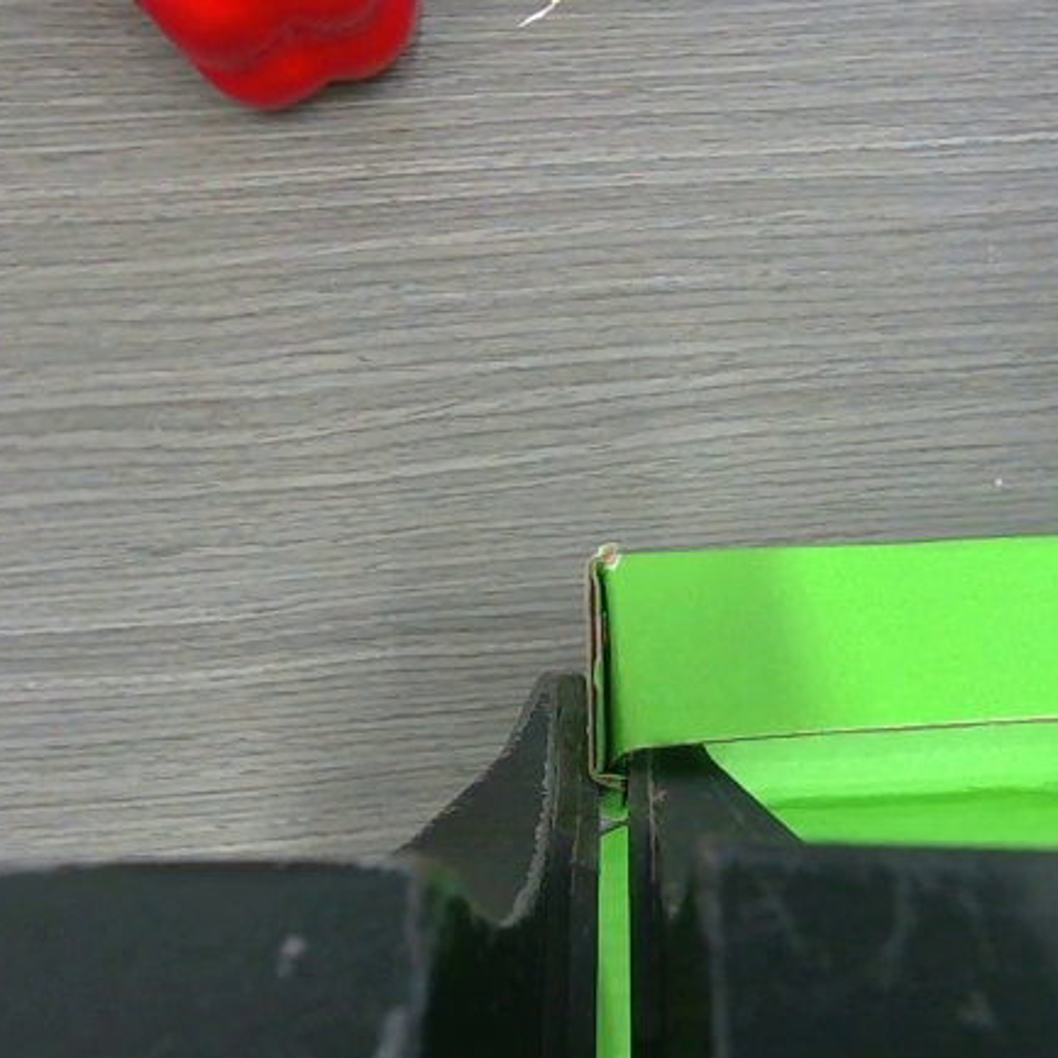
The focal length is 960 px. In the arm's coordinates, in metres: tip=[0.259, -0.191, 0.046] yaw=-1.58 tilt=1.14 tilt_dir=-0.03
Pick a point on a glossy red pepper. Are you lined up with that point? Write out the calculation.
Glossy red pepper: pixel (269, 50)
Spot straight below the gripper: (611, 709)
Gap right in the image ≈ -0.066 m
Gap up in the image ≈ 0.127 m
Image right, in the arm's axes = (cos(yaw), sin(yaw)) = (cos(-1.58), sin(-1.58)) = (-0.009, -1.000)
Image up, in the arm's axes = (-sin(yaw), cos(yaw)) = (1.000, -0.009)
Move = gap right × image right + gap up × image up = -0.066 × (-0.009, -1.000) + 0.127 × (1.000, -0.009) = (0.128, 0.065) m
New position = tip + move = (0.259, -0.191) + (0.128, 0.065) = (0.387, -0.126) m
Distance to move = √(0.128² + 0.065²) = 0.144 m
Lined up (within 0.02 m)? 0.144 ≥ 0.02, so no
